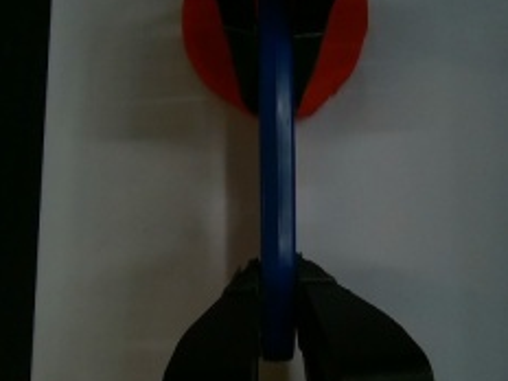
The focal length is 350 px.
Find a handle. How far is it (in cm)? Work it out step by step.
Location: (276, 152)
Edges: (261, 162), (294, 162)
Size in pixels = 294 - 261 = 33 px
Physical size ≈ 1.2 cm
Distance from the camera = focal length * physical size / size in pixels = 350 * 1.2 / 33 = 12.7 cm
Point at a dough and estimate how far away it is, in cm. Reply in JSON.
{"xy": [342, 33], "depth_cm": 16.8}
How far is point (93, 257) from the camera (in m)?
0.170
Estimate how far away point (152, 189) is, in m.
0.173
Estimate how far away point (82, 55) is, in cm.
18.5
